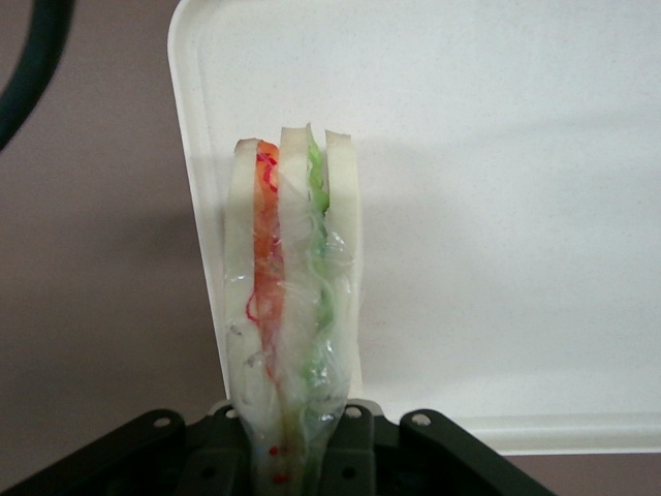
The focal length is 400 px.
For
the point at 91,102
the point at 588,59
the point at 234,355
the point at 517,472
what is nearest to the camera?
the point at 517,472

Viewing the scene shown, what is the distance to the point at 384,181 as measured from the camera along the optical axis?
0.213 m

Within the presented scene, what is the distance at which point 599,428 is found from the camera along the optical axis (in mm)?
243

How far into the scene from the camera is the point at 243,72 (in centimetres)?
20.3

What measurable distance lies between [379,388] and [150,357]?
0.145 metres

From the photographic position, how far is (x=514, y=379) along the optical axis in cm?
23.8

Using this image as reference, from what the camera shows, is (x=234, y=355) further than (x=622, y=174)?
No

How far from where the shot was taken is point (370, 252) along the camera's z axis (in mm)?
223

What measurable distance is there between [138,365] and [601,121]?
0.978 feet

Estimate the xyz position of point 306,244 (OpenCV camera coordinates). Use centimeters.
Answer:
(-0.8, -0.3, 12.2)

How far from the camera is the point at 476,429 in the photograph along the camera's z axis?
247 mm

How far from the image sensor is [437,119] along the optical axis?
203 mm

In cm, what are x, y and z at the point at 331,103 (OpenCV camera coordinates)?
(-0.1, -7.6, 20.4)

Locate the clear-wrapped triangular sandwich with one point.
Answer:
(293,310)

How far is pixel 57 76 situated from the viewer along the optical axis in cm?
21.1

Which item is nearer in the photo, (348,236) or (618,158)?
(348,236)

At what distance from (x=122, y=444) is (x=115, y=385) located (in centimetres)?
18.5

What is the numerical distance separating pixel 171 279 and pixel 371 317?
0.394 feet
